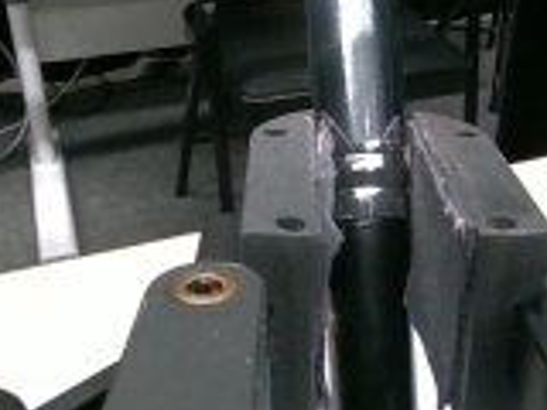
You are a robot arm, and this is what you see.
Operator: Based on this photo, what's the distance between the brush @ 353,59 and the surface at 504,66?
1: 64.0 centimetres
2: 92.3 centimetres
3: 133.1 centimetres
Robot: 3: 133.1 centimetres
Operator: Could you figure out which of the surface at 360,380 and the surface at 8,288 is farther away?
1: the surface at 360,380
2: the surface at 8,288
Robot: 2: the surface at 8,288
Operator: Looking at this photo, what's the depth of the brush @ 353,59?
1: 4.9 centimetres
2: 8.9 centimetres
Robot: 2: 8.9 centimetres
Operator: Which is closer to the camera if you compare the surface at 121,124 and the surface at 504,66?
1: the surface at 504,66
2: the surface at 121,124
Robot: 1: the surface at 504,66
